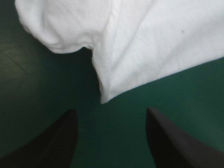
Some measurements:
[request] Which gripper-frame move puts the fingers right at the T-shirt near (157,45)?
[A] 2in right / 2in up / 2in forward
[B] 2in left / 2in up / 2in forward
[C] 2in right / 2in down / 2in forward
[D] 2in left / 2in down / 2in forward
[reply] A
